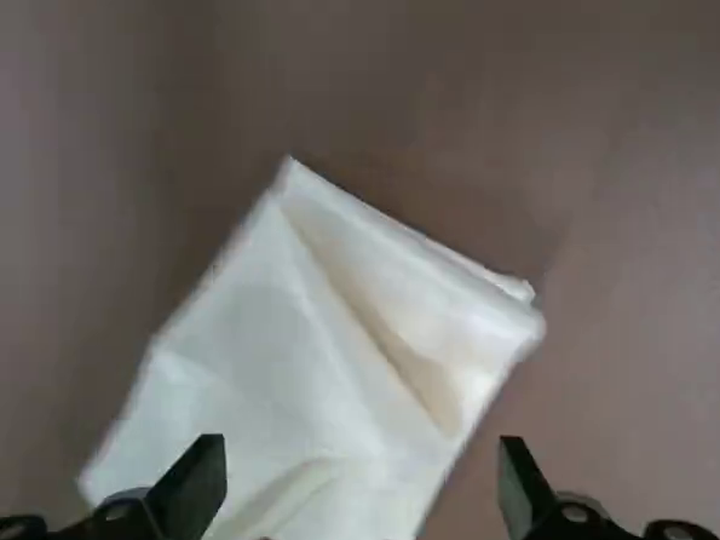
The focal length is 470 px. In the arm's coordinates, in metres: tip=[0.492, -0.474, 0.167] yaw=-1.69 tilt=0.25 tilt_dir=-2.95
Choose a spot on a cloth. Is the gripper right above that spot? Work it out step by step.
Cloth: pixel (343, 345)
Going straight down, the gripper lands at: (361, 290)
Offset right in the image ≈ -0.013 m
Offset up in the image ≈ -0.038 m
Image right, in the arm's axes = (cos(yaw), sin(yaw)) = (cos(-1.69), sin(-1.69)) = (-0.119, -0.993)
Image up, in the arm's axes = (-sin(yaw), cos(yaw)) = (0.993, -0.119)
Move = offset right × image right + offset up × image up = -0.013 × (-0.119, -0.993) + (-0.038) × (0.993, -0.119) = (-0.036, 0.017) m
New position = tip + move = (0.492, -0.474) + (-0.036, 0.017) = (0.456, -0.457) m
Length of the move = √((-0.036)² + 0.017²) = 0.040 m
Lined up (within 0.02 m)? 0.040 ≥ 0.02, so no
